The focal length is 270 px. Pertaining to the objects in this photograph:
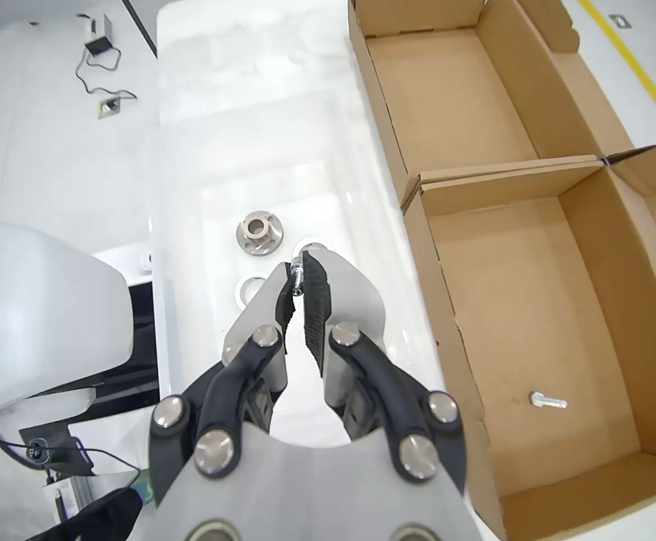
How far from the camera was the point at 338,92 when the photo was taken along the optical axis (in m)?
0.381

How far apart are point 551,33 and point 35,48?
2.823 m

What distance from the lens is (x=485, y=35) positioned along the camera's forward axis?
394 mm

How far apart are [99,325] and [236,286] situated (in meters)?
0.177

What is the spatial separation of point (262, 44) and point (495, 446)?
2.025 ft

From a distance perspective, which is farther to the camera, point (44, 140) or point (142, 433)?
point (44, 140)

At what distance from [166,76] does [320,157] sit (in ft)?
0.934

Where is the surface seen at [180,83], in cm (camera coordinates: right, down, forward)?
(-22.6, -28.4, 39.3)

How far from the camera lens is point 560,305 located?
0.993ft

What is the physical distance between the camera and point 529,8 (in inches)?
15.37

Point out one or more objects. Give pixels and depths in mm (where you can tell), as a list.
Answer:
- small threaded bolt [297,278]
- metal flange [259,233]: 302 mm

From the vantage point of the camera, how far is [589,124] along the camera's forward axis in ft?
0.958

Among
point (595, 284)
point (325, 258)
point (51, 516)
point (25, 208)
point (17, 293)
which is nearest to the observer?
point (325, 258)

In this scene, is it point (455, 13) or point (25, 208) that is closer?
point (455, 13)

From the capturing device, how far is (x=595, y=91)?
45.2cm

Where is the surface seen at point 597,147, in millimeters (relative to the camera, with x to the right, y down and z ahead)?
(299, -136, 283)

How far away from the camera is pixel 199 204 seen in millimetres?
338

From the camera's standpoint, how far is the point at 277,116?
1.221ft
